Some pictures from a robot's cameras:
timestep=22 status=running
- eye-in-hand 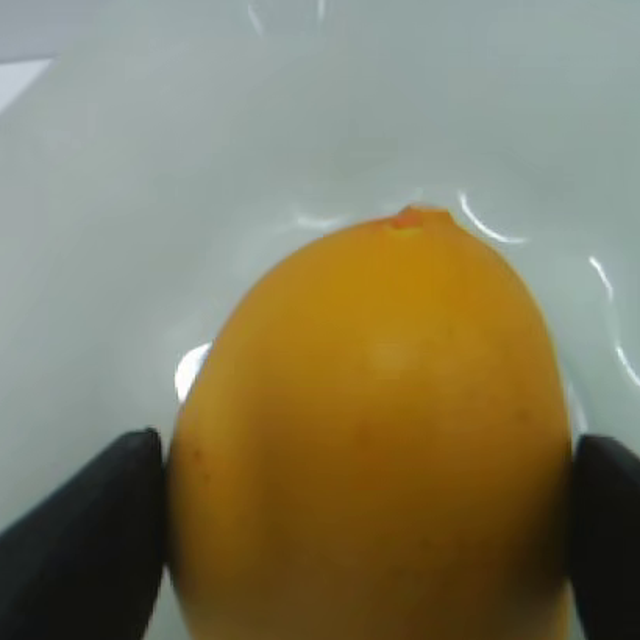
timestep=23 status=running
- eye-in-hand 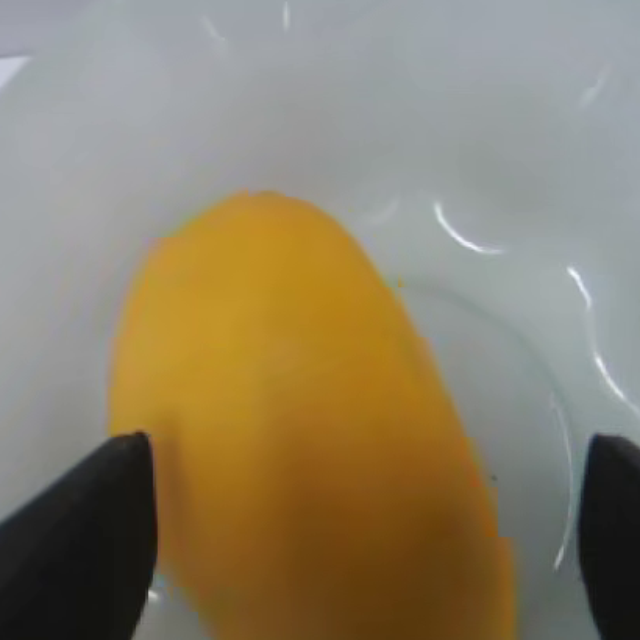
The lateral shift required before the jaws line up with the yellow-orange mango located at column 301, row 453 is one centimetre to the left.
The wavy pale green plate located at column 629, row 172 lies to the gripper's right.
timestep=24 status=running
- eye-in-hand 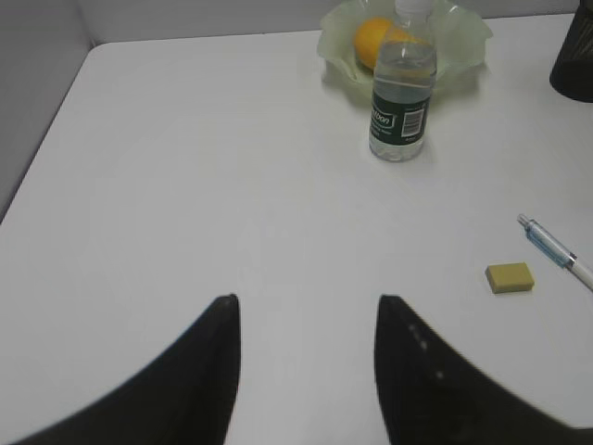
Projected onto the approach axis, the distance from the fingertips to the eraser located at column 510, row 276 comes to twenty-four centimetres.
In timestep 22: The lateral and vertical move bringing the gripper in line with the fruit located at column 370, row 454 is zero centimetres to the right and two centimetres up.
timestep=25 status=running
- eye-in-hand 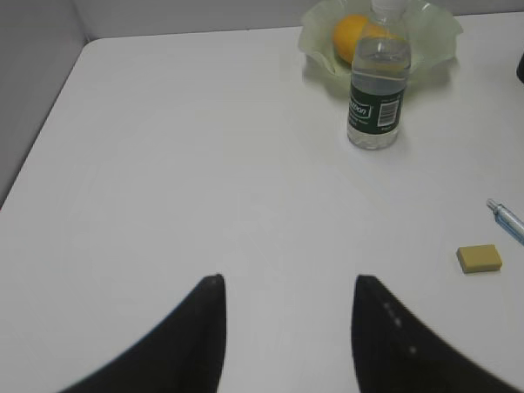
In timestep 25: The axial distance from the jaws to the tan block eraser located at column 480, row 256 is twenty-four centimetres.
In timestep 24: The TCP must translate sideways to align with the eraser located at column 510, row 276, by seventeen centimetres to the right.
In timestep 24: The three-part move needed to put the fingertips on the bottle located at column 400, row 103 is nine centimetres to the right, one centimetre up and thirty-four centimetres forward.
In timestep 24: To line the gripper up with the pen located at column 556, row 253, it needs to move twenty-two centimetres to the right.
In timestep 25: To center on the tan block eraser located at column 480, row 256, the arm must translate right.
